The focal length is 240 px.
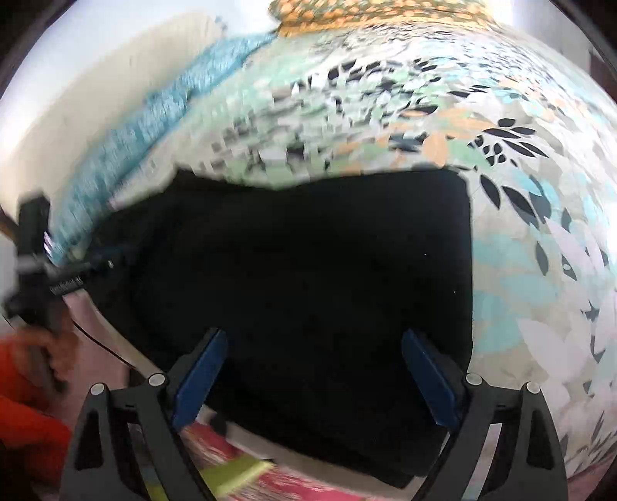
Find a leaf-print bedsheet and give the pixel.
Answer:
[540,239]

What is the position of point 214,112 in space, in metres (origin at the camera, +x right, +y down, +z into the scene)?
(-0.241, -0.377, 0.461)

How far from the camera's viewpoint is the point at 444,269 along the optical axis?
12.6cm

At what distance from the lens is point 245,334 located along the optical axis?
0.149m

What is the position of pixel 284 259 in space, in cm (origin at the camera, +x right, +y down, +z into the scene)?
(-2.0, -0.4, 16.5)

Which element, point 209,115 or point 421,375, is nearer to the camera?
point 421,375

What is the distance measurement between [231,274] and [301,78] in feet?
1.455

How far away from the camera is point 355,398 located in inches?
4.44

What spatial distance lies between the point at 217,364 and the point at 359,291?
3.50 inches

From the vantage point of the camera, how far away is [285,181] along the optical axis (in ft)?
0.742

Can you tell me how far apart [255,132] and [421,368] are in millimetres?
368

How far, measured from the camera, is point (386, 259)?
140mm

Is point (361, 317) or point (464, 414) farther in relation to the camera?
point (361, 317)

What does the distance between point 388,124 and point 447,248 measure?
0.172 meters

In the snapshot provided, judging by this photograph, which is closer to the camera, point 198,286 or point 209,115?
point 198,286

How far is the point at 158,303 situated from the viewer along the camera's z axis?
190mm

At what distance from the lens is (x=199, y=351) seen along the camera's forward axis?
0.287ft

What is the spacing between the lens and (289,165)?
9.37 inches
